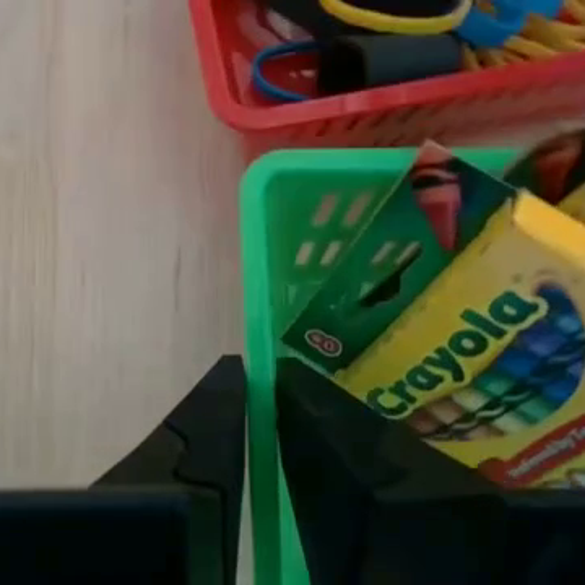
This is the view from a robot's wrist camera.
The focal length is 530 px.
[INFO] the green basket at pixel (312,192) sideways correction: 1.0 cm right
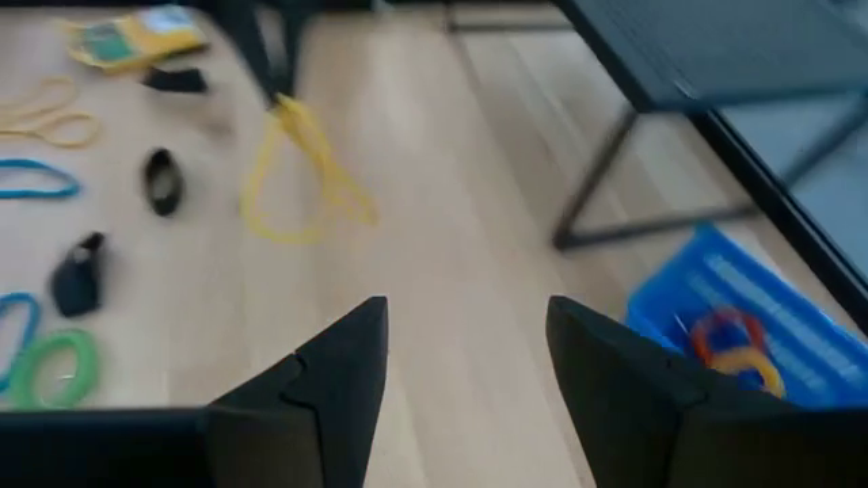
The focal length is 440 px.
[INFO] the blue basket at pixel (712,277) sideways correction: 20.6 cm right
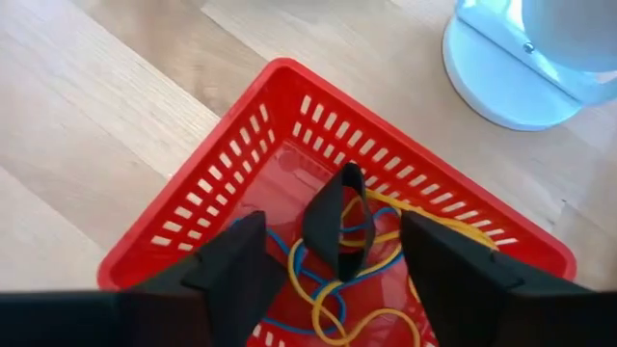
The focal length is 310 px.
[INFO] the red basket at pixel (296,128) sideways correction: 1.7 cm left
